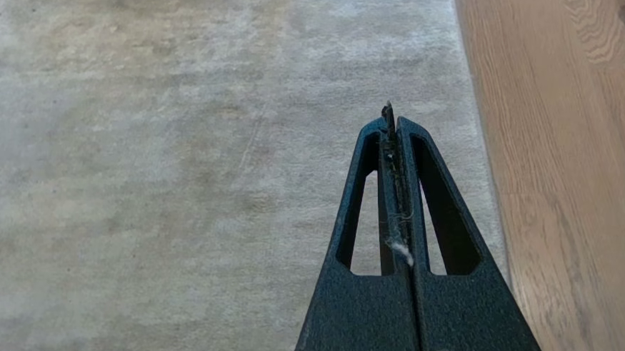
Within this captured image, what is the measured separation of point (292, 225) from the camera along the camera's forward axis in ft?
2.77

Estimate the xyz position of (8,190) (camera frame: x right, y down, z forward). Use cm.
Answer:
(-59.7, 2.9, 96.4)

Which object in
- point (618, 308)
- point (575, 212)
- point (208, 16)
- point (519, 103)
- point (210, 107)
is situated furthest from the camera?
point (208, 16)

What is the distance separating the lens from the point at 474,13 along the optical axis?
1.09 meters

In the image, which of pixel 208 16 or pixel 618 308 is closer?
pixel 618 308

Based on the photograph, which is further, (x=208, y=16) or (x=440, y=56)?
(x=208, y=16)

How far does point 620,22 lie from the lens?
1020mm

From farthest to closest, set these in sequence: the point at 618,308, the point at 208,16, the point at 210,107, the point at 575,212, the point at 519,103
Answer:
the point at 208,16 > the point at 210,107 > the point at 519,103 > the point at 575,212 > the point at 618,308

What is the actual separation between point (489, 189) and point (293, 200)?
1.187ft

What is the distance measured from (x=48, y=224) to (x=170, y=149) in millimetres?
257

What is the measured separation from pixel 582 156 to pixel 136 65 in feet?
3.27

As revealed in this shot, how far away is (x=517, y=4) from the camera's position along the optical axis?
109.2 cm

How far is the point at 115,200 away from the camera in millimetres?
921

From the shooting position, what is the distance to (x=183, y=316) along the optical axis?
30.99 inches

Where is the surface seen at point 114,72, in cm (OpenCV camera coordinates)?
(-45.9, -24.2, 111.3)

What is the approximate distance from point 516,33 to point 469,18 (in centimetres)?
11.7

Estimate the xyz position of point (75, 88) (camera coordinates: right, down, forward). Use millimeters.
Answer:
(-540, -200, 1098)

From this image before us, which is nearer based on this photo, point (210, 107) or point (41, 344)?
point (41, 344)

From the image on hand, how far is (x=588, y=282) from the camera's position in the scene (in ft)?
2.36

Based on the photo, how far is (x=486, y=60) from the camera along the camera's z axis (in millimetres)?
1002

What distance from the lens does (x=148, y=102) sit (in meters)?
1.05

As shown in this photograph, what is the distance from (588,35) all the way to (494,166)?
1.498 feet

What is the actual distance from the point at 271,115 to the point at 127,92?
13.64 inches
